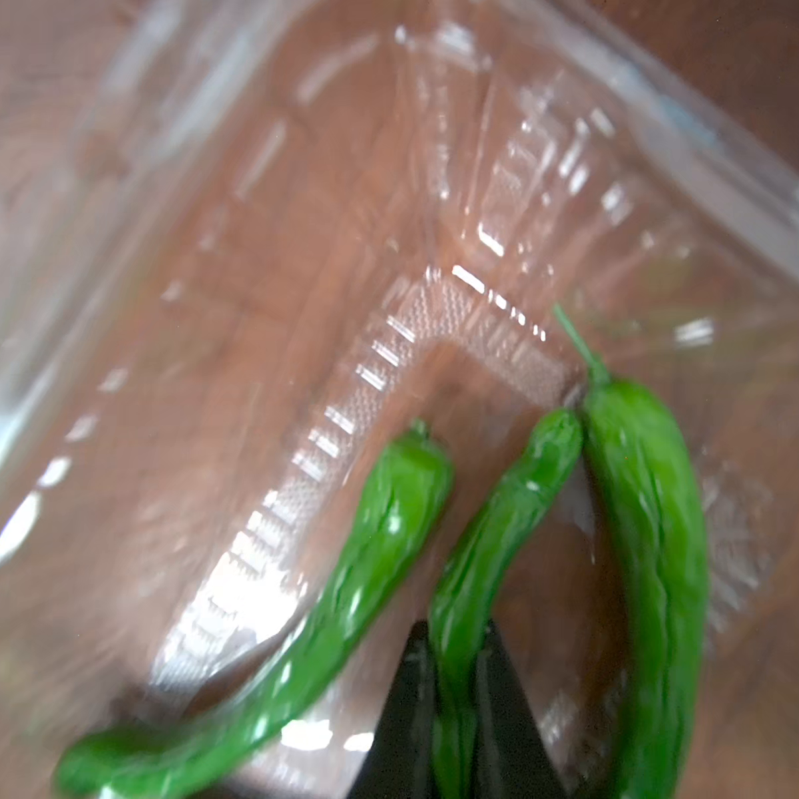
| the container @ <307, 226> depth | 92 mm. |
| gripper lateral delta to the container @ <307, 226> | 33 mm to the left. |
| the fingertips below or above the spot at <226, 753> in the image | Above. |
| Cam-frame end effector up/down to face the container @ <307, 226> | Up. |
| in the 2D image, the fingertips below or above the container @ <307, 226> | Below. |
